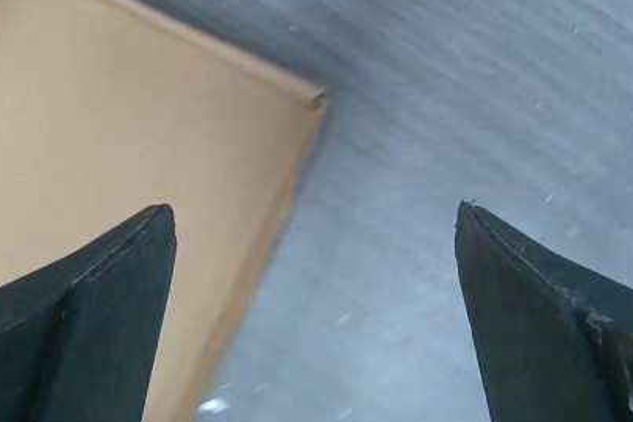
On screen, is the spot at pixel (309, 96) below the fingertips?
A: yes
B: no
B
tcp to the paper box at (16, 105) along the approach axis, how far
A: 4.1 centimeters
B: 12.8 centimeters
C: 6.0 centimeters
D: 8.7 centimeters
B
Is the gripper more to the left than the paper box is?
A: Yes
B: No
B
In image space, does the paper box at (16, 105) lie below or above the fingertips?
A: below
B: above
B
